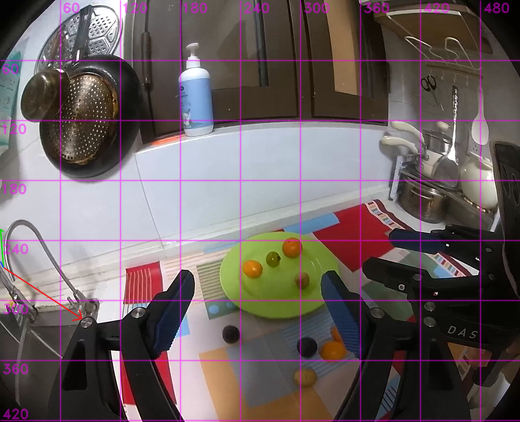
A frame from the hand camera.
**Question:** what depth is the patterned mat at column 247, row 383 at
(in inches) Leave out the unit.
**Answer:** 7.6

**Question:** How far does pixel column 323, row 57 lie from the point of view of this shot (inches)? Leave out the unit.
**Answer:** 14.5

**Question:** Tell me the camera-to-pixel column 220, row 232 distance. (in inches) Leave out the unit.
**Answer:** 16.7

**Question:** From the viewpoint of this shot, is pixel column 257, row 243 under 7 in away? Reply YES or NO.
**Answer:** NO

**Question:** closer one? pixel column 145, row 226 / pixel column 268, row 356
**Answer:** pixel column 268, row 356

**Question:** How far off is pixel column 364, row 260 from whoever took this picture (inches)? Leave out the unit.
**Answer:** 14.7

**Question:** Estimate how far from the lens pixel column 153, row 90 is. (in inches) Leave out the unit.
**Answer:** 11.6

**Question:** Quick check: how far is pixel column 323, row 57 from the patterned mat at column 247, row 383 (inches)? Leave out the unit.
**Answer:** 26.9

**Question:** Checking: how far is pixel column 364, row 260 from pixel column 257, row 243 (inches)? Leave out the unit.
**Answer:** 9.2

